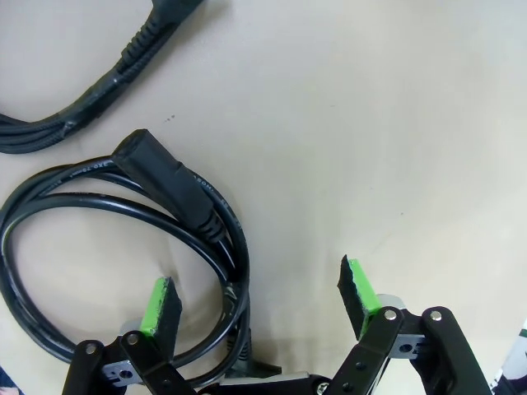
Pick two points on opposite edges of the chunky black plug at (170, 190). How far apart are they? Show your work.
Physical size ~ 1.7 cm
Opposite edges: (159, 203), (189, 172)
Size in pixels = sqrt((189 - 159)**2 + (203 - 172)**2) = 43 px
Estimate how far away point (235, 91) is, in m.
0.129
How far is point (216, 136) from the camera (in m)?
0.134
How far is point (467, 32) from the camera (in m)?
0.133
